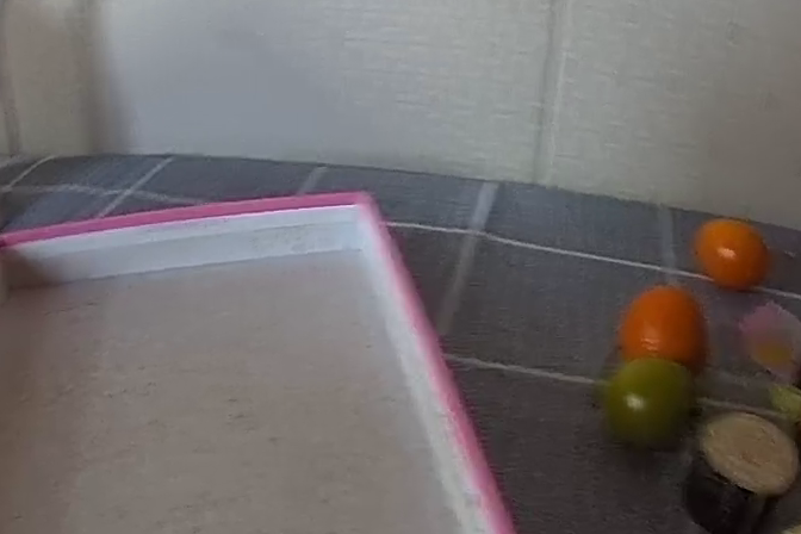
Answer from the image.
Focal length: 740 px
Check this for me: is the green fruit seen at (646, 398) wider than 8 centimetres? No
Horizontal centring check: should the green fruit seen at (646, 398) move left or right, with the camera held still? Left
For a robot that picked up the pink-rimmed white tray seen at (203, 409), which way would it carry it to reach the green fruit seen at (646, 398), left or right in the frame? Right
